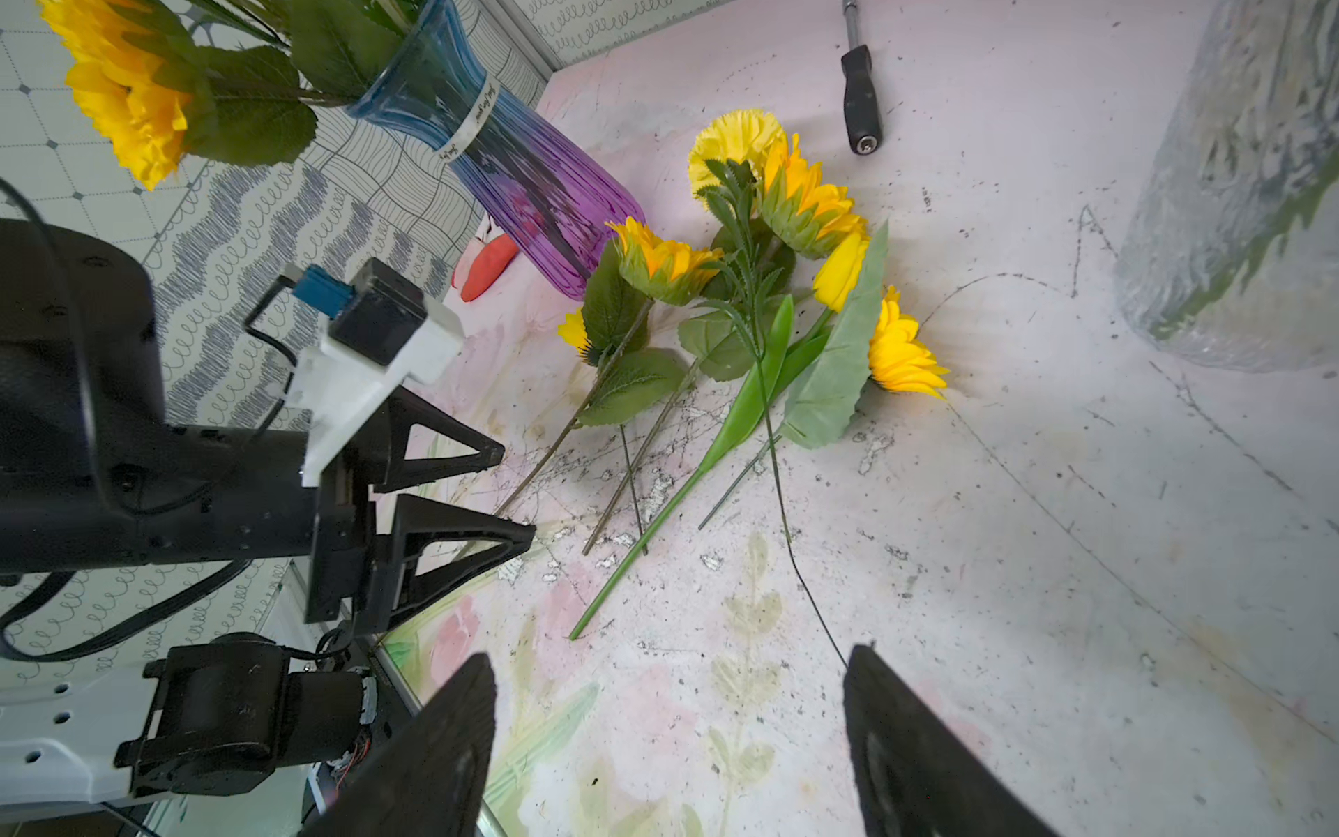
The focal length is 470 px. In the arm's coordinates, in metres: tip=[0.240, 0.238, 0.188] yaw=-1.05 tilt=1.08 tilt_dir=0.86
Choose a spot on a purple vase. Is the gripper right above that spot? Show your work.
Purple vase: at (551, 196)
Where the gripper would land: (864, 689)
Offset right in the image ≈ -0.145 m
Offset up in the image ≈ 0.308 m
Image right, in the arm's axes = (cos(yaw), sin(yaw)) = (cos(-1.05), sin(-1.05)) = (0.498, -0.867)
Image up, in the arm's axes = (-sin(yaw), cos(yaw)) = (0.867, 0.498)
Move = offset right · image right + offset up · image up = -0.145 · (0.498, -0.867) + 0.308 · (0.867, 0.498) = (0.195, 0.279) m
New position = tip + move = (0.240, 0.238) + (0.195, 0.279) = (0.435, 0.517) m
Distance to move = √(0.195² + 0.279²) = 0.340 m
Lined up (within 0.02 m)? 0.340 ≥ 0.02, so no
